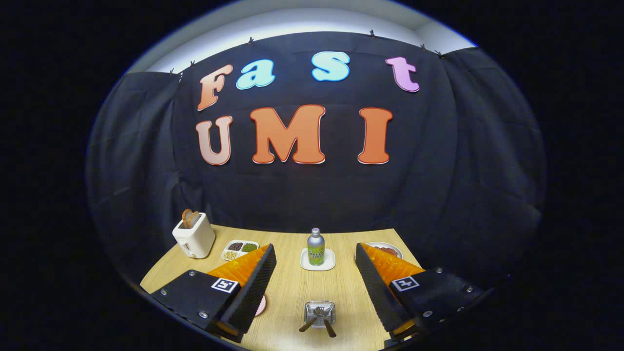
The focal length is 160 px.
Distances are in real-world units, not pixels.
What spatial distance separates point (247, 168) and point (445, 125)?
42.67 inches

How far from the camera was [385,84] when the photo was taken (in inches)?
22.17

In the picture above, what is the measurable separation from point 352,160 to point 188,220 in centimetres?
78.8

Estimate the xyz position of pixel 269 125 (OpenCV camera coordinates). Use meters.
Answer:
(-0.213, -0.301, 0.672)

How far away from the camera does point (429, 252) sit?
0.77 metres

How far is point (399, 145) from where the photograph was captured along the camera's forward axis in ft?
2.22

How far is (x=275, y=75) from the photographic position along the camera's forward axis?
1.894ft

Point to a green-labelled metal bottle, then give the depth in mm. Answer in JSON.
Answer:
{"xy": [316, 247], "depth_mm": 481}

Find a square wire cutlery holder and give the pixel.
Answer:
(320, 310)

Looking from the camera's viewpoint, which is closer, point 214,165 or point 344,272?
point 344,272

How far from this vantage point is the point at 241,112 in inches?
25.82

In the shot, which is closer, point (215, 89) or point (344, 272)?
point (344, 272)

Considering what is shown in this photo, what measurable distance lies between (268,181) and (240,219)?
379mm

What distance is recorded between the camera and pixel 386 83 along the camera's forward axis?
1.838 ft

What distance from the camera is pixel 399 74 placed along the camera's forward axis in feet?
1.73

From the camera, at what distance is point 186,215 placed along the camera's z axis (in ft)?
1.63

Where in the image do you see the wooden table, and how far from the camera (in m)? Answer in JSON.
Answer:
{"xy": [292, 287], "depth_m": 0.417}

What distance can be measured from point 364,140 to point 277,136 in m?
0.40

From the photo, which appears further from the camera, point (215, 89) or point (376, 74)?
point (215, 89)

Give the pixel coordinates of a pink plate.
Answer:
(262,306)

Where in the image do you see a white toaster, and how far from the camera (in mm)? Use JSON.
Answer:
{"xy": [193, 237], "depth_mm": 451}

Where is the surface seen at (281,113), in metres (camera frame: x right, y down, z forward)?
(-0.158, -0.357, 0.651)
